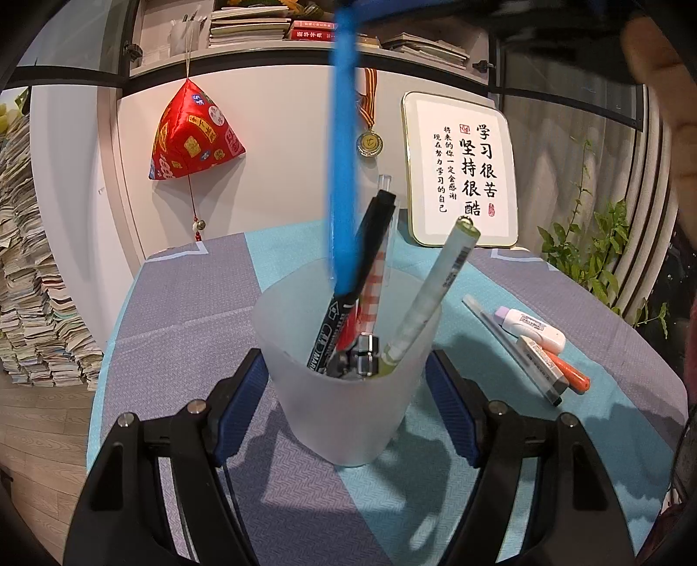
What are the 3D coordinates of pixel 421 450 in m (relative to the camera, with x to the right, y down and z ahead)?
(0.043, 0.101, 0.135)

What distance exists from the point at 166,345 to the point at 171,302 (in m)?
0.068

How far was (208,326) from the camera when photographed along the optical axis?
0.710ft

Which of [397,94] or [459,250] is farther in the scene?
[397,94]

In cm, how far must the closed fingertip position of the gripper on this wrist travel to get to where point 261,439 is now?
8.1

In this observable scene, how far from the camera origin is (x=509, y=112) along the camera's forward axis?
660 millimetres

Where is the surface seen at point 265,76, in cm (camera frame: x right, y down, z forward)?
(-17.6, -43.1, 41.0)

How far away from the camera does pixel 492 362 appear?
193 mm

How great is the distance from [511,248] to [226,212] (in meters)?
0.575

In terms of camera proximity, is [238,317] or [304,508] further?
[238,317]

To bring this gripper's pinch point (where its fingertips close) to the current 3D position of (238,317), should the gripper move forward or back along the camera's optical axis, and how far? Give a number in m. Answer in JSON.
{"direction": "forward", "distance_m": 0.099}

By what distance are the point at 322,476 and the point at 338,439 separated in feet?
0.147

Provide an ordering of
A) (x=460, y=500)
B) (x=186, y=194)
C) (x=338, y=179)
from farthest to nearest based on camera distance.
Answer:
1. (x=186, y=194)
2. (x=460, y=500)
3. (x=338, y=179)

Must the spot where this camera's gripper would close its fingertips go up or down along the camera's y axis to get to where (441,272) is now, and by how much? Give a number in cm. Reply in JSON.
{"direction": "up", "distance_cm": 3.8}

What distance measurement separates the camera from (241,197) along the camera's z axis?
541 millimetres

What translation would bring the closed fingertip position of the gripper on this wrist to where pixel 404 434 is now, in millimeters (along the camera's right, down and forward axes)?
(34, 59, 14)

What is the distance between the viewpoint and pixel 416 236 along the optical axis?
1.157ft

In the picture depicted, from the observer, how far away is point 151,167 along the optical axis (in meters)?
0.387

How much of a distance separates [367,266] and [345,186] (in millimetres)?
31

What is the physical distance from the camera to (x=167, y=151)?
317 mm

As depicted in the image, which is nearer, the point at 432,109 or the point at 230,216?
the point at 432,109

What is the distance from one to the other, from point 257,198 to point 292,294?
1.691 feet

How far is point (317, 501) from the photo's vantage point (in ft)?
0.352

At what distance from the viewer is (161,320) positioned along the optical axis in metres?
0.216

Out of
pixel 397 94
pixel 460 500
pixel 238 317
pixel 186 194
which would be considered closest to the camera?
pixel 460 500

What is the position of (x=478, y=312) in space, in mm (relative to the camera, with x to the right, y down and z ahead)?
(128, 28, 243)

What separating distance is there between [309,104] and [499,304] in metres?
0.531
